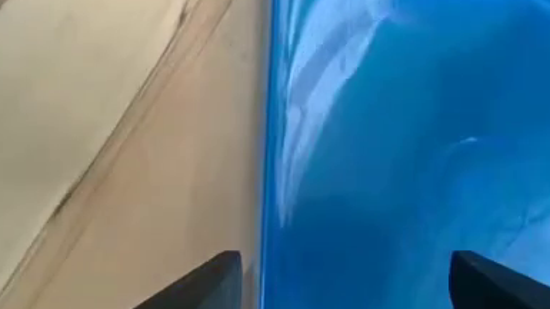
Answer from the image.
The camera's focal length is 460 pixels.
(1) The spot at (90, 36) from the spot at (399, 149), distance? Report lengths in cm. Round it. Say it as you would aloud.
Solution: nine centimetres
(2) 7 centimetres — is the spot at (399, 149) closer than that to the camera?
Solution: no
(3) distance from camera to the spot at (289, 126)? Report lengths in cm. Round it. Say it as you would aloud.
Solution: thirteen centimetres
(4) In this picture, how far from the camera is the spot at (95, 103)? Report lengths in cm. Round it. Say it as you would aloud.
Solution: twelve centimetres
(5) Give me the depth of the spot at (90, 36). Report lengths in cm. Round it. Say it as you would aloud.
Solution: twelve centimetres
